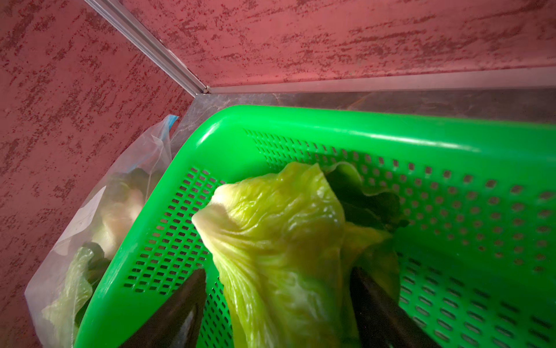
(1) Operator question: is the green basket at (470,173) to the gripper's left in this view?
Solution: No.
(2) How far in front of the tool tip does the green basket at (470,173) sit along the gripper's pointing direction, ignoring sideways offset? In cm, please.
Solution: 1.3 cm.
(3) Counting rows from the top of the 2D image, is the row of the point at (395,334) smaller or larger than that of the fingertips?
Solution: Larger.
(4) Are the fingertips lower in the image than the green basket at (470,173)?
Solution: Yes.
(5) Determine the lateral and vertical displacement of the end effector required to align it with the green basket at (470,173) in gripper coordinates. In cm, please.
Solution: Right: 8.4 cm / up: 4.9 cm.
